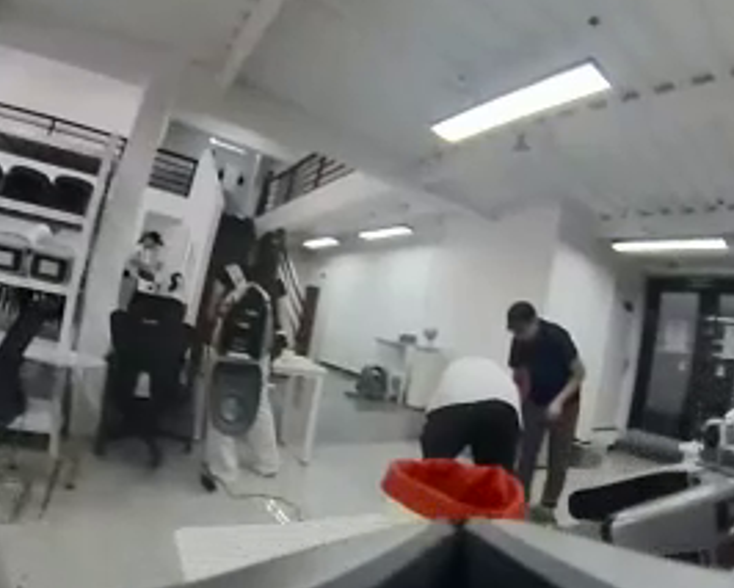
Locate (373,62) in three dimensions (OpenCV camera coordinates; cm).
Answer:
(0.7, -157.6, 265.8)

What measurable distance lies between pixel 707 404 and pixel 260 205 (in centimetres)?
699.9

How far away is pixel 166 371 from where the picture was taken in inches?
102.05

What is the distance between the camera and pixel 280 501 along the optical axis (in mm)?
2403

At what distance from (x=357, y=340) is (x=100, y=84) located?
18.609ft

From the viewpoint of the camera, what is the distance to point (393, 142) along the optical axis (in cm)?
379.4

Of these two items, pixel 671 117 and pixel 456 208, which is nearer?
pixel 671 117

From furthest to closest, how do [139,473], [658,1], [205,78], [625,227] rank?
[625,227], [205,78], [139,473], [658,1]

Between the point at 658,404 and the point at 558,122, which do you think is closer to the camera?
the point at 558,122

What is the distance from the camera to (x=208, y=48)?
2.83 meters

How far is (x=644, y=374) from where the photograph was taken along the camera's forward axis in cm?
452.3

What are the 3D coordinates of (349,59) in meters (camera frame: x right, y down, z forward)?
(-0.162, -1.609, 2.692)

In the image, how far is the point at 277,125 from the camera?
347.1 cm

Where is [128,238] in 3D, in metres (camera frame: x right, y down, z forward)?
(-1.765, -0.414, 2.951)

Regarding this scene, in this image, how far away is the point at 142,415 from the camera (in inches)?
100.23

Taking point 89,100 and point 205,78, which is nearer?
point 205,78

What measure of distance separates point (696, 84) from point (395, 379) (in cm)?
437.0

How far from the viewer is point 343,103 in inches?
129.87

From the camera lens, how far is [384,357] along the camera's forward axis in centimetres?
539.9

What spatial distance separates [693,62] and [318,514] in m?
3.40

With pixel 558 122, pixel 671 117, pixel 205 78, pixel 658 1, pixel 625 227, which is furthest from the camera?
pixel 625 227

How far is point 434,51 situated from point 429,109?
70.4 centimetres

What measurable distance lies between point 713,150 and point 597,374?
2.91m
